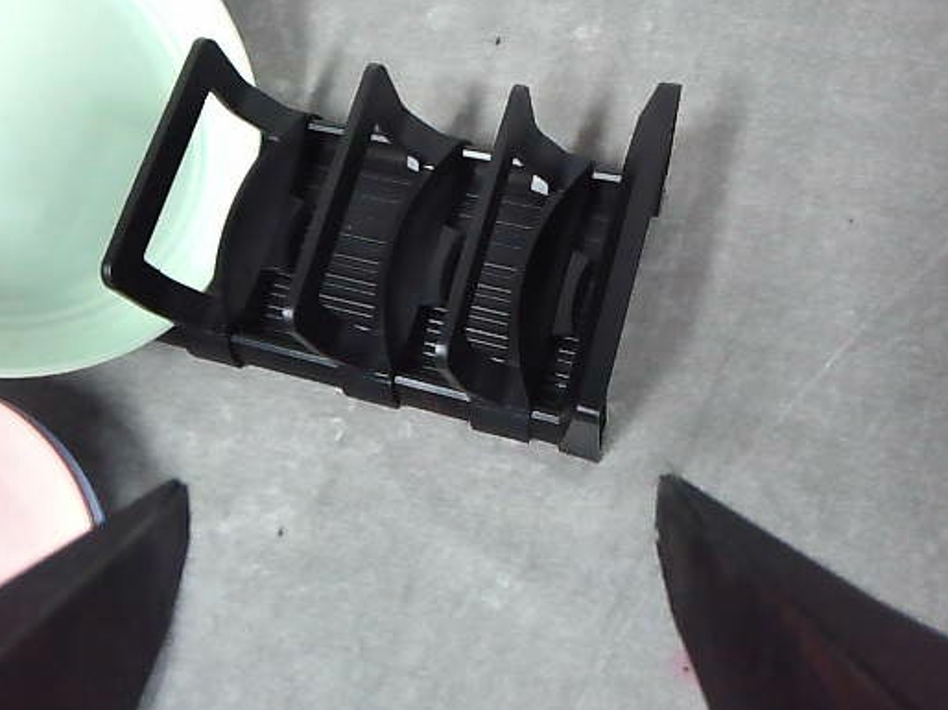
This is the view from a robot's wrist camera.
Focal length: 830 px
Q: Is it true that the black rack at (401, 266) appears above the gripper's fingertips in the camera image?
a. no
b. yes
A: b.
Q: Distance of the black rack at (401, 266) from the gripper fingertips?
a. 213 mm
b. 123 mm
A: a.
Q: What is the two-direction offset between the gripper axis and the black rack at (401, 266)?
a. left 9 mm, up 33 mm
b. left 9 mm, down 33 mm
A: b.
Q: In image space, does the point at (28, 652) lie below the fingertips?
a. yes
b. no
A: a.
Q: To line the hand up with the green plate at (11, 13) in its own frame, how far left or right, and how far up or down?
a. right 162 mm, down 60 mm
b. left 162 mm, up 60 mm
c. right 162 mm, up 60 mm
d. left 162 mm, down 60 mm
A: b.
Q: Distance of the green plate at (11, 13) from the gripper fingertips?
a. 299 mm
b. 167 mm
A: a.
